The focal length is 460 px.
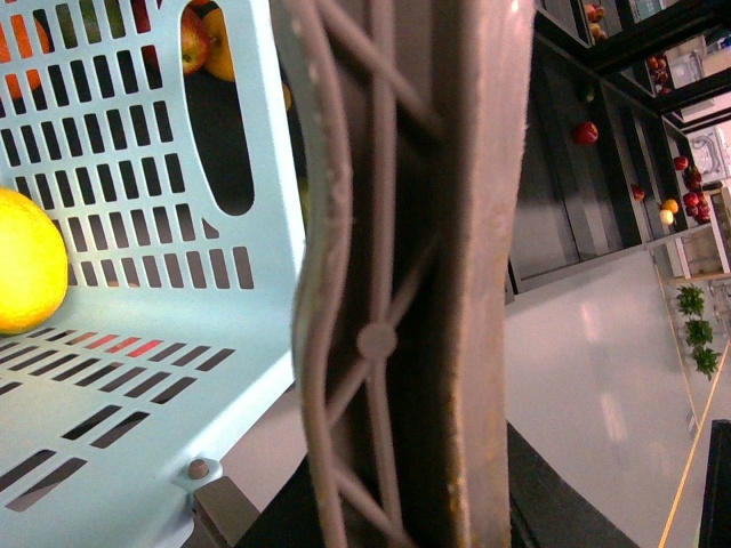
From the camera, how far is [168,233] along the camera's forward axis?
259 mm

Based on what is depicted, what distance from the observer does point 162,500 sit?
14.8cm

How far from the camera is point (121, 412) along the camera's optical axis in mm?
197

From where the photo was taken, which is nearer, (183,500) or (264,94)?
(183,500)

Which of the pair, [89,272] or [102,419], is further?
[89,272]

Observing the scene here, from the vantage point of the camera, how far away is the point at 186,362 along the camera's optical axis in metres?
0.23

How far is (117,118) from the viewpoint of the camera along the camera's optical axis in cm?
25.2

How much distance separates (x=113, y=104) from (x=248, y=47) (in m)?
0.08

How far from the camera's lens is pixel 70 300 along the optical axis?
28.5 cm

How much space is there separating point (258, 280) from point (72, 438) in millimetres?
108

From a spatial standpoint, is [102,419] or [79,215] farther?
[79,215]

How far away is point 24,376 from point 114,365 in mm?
45

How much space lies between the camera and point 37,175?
273 millimetres

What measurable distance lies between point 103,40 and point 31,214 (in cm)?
10.5

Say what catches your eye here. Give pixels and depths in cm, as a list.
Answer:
- lemon (23, 264): 24.8 cm
- light blue basket (137, 377): 22.1 cm

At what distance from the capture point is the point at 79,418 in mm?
196

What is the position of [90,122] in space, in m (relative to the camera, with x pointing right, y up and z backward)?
(-0.154, 0.088, -0.254)

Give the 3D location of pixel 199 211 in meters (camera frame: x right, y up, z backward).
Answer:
(-0.090, 0.037, -0.248)
